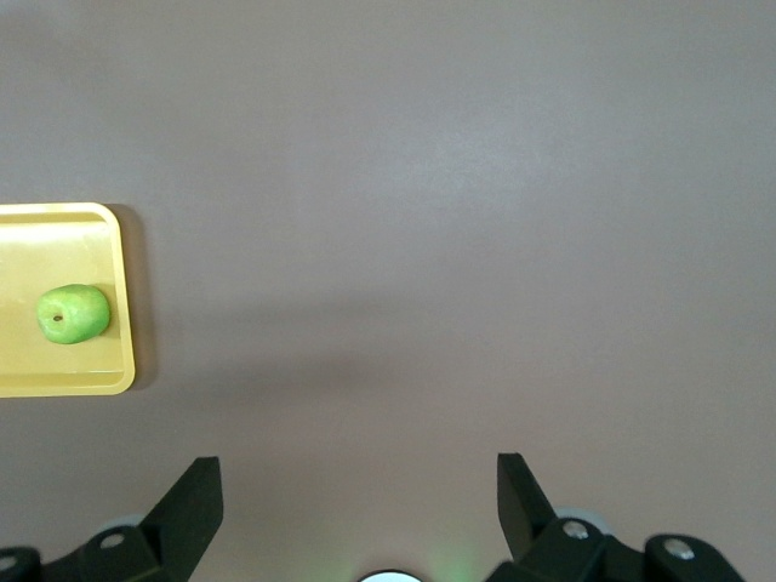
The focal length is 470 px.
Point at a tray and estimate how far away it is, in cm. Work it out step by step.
Position in the image: (55, 245)
Edges: (63, 204), (67, 394)
Size in the image = √((67 − 63)² + (394 − 204)²) = 190 px
Real size ≈ 26.6 cm
Depth = focal length × real size / size in the image = 470 × 26.6 / 190 = 65.8 cm
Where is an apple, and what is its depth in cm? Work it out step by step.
Position in the image: (74, 312)
Edges: (66, 285), (80, 341)
Size in the image = √((80 − 66)² + (341 − 285)²) = 58 px
Real size ≈ 7.6 cm
Depth = focal length × real size / size in the image = 470 × 7.6 / 58 = 61.6 cm
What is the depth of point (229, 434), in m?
0.685
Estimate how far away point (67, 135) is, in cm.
62.2
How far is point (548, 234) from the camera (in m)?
0.629
